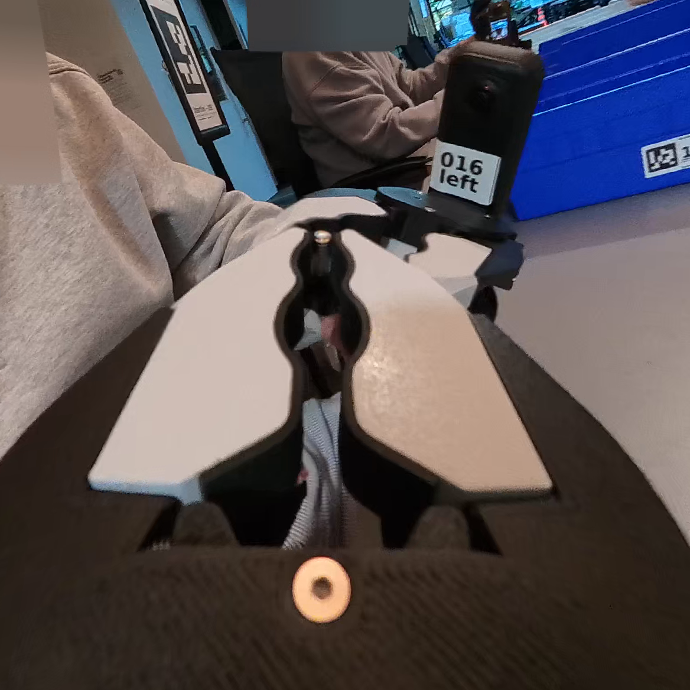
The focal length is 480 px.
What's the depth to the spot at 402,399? Around 81 millimeters.
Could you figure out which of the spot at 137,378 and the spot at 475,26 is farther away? Looks like the spot at 475,26.
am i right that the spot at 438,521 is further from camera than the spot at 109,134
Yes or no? no
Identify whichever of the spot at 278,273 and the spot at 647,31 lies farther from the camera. The spot at 647,31 sits farther back.
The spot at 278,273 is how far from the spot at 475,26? That's roughly 3019 millimeters.
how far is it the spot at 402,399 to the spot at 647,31 It's about 936 millimeters.
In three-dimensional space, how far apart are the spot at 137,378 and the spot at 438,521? approx 52 millimeters
